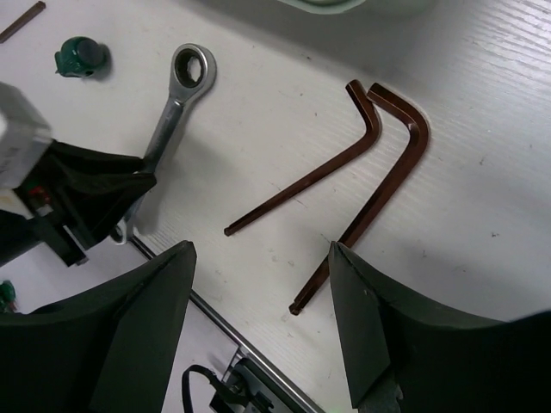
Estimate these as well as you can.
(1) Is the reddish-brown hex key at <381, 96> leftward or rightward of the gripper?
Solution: right
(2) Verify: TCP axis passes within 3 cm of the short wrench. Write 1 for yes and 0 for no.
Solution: 0
